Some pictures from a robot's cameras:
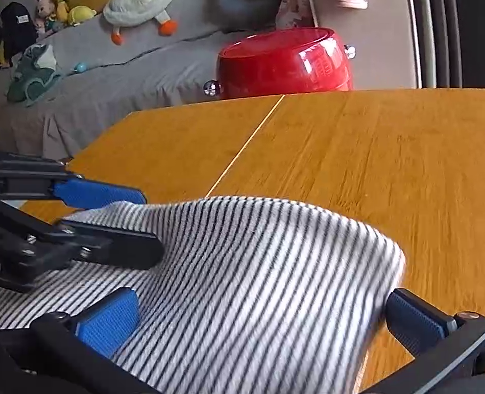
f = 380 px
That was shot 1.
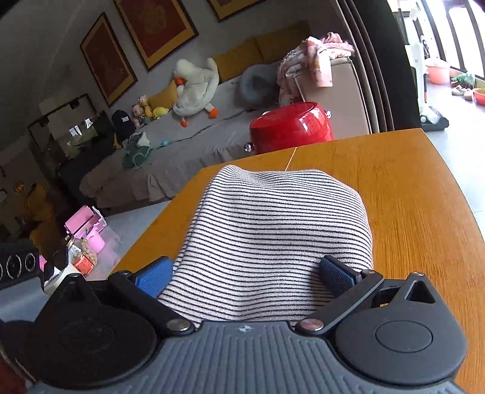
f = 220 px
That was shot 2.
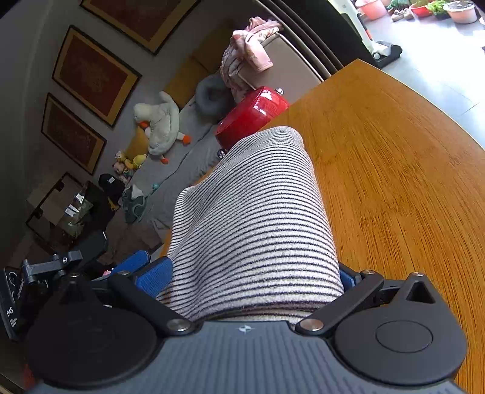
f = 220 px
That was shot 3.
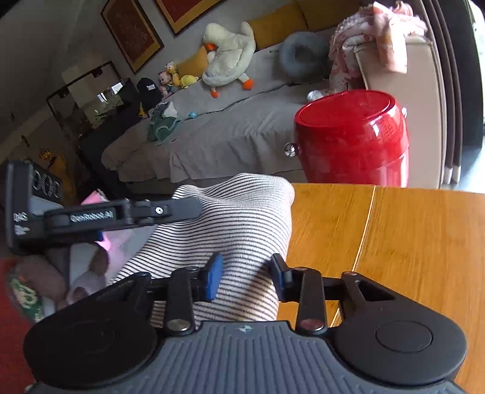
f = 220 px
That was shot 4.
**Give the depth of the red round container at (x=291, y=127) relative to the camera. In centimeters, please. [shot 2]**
about 58.6 cm

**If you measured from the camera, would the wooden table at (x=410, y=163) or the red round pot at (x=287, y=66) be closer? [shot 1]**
the wooden table

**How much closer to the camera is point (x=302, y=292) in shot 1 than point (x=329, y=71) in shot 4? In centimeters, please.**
86.1 cm

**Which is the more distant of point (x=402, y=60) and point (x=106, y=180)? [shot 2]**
point (x=106, y=180)

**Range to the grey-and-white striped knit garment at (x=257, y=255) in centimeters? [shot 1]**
about 13.3 cm

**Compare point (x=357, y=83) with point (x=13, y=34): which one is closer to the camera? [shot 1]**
point (x=357, y=83)

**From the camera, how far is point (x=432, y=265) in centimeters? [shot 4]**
about 14.1 cm

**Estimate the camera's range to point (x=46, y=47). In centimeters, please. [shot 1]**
about 195.8 cm

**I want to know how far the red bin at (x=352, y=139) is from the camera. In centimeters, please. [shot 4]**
about 35.2 cm

